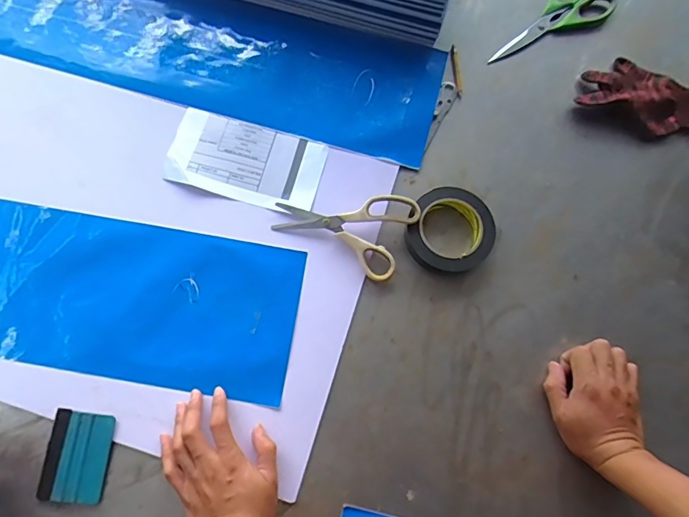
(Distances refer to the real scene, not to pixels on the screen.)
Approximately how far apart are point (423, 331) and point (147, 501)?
0.382 meters

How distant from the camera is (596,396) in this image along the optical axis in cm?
52.6

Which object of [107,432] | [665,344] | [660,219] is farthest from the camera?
[660,219]

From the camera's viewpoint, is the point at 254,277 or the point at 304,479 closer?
the point at 304,479

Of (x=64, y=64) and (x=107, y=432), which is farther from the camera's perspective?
(x=64, y=64)

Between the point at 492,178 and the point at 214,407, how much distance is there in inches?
18.40

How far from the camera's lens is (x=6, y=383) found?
0.530 meters

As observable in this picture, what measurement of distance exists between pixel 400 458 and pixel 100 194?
0.512 metres

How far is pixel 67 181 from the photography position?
1.962 ft

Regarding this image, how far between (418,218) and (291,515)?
1.262 feet

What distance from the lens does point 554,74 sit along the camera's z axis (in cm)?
66.7

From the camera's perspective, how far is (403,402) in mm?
553

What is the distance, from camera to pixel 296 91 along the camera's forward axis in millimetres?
659

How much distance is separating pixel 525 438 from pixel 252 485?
330mm

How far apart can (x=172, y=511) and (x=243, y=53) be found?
611 mm

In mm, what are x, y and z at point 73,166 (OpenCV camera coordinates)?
(-368, -125, 601)

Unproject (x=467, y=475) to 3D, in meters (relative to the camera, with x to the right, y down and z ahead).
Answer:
(0.144, 0.257, 0.543)

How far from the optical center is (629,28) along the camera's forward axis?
78.2 cm

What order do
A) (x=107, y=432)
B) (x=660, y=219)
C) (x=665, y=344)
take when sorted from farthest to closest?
(x=660, y=219) > (x=665, y=344) > (x=107, y=432)

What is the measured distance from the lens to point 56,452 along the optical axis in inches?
20.17

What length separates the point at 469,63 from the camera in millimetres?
675

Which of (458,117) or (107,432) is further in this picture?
(458,117)

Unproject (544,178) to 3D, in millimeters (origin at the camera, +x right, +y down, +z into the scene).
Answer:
(278, -112, 645)
